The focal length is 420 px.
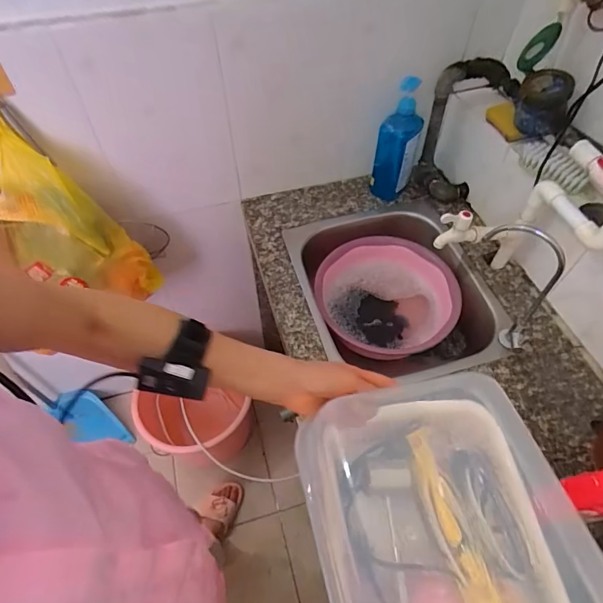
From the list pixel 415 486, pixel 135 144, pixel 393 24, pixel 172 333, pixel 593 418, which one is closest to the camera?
pixel 172 333

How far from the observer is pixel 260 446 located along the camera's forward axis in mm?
1523

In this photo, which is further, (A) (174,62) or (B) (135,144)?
(B) (135,144)

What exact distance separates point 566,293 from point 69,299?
31.99 inches

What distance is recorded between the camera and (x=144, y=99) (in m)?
0.874

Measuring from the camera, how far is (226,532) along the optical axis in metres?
1.366

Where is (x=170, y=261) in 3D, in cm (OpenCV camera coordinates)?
(-33.6, -10.1, 107.8)

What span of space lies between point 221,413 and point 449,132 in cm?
114.5

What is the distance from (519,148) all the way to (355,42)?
41.6 centimetres

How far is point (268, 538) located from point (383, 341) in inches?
34.55

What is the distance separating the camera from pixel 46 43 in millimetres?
758

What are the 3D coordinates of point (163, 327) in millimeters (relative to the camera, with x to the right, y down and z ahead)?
(-144, 27, 440)

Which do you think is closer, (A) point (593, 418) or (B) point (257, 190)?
(A) point (593, 418)

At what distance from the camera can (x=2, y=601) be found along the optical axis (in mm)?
181

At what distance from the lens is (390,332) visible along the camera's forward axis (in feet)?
2.998

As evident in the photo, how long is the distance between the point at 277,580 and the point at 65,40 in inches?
58.27

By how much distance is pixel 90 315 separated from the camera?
0.419 metres

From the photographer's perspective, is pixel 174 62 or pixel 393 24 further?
pixel 393 24

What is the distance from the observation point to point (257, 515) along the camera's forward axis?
1.393m

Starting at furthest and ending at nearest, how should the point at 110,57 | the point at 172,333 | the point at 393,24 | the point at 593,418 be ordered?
the point at 393,24
the point at 110,57
the point at 593,418
the point at 172,333

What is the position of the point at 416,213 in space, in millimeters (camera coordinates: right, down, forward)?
(272, -208, 997)

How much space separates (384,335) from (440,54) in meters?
0.659

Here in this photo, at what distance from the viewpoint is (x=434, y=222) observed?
3.278 ft
